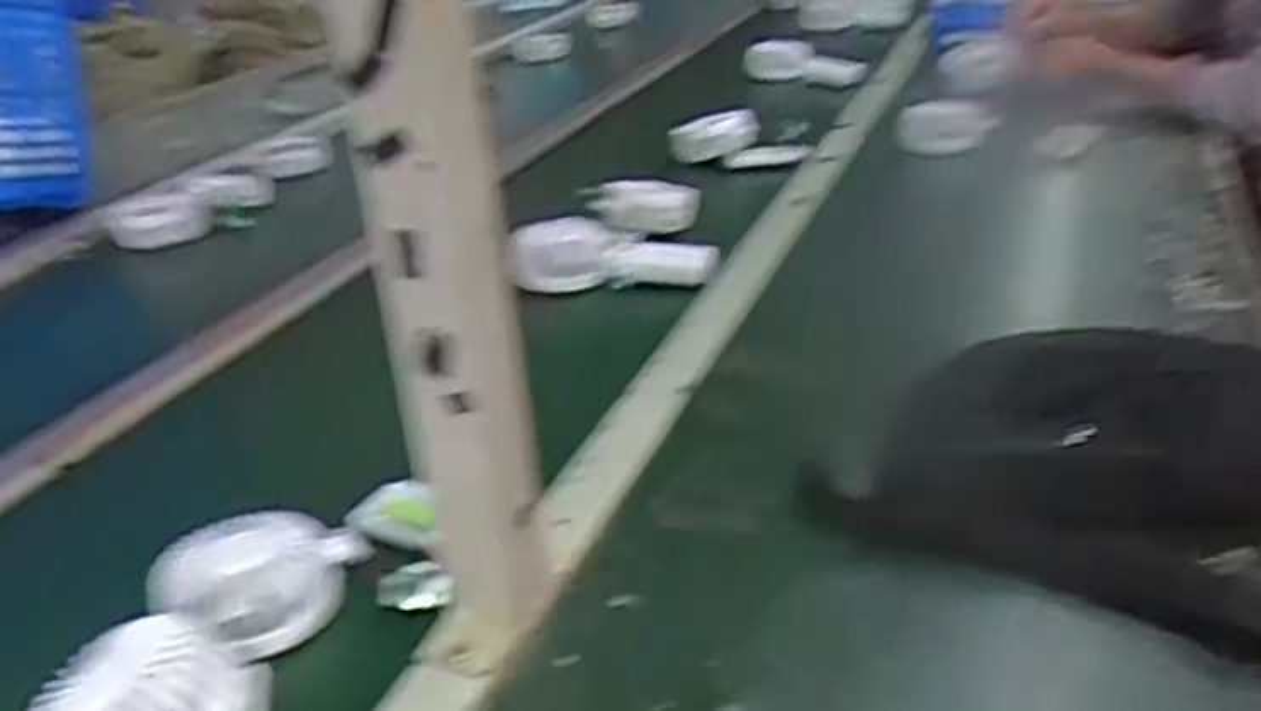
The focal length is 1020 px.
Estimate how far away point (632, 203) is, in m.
1.04
